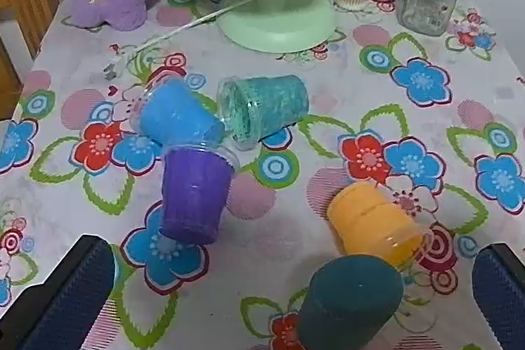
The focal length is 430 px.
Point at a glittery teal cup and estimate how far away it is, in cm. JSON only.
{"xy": [263, 105], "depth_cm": 43.2}
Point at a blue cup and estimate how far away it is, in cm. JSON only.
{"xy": [178, 112], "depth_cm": 42.1}
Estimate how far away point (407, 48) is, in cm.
60.3
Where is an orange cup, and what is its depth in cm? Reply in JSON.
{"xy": [374, 223], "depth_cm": 35.0}
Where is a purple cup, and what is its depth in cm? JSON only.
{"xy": [195, 195], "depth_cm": 36.1}
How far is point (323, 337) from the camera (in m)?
0.29
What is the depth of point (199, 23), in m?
0.61
